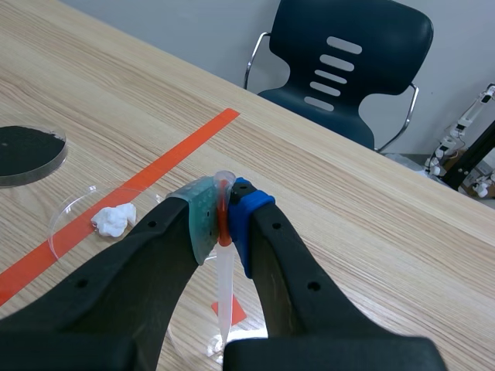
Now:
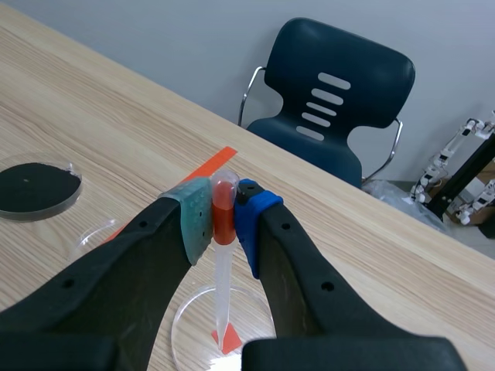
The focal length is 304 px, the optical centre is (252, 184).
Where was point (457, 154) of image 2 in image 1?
[475, 124]
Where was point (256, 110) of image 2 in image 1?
[262, 81]
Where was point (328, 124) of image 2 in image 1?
[338, 93]
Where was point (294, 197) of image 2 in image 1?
[303, 160]
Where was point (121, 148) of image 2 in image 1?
[112, 111]
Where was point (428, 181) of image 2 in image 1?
[443, 153]
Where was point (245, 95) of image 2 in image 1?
[249, 64]
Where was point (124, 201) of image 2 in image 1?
[114, 165]
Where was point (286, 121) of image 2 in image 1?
[294, 92]
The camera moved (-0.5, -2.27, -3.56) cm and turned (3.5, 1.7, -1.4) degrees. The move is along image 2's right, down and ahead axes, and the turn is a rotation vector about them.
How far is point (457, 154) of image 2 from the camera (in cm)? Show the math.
Same point in image 1: (475, 124)
Lens distortion: small
Without the rotation = (475, 124) rotated by (-3.5, -1.7, 1.4) degrees = (461, 149)
Shift in y = 149 − 154 = -5 px, too small to triangulate
Estimated depth ≈ 146.7 cm
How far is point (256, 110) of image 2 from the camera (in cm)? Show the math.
Same point in image 1: (262, 81)
Lens distortion: small
Without the rotation = (262, 81) rotated by (-3.5, -1.7, 1.4) degrees = (255, 102)
Shift in y = 102 − 110 = -8 px, too small to triangulate
Estimated depth ≈ 117.7 cm
